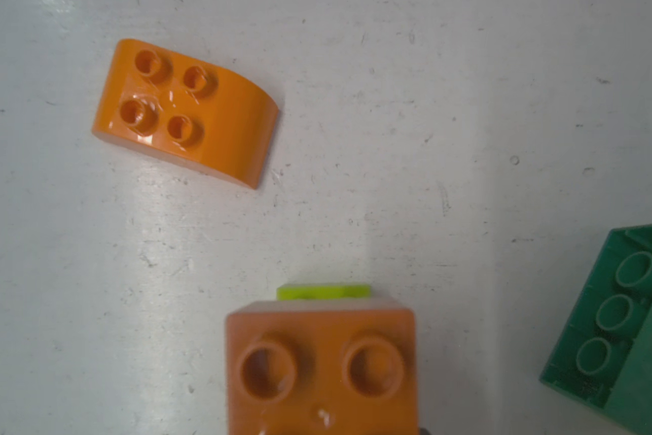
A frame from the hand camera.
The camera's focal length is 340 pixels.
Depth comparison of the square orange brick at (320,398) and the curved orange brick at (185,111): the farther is the curved orange brick.
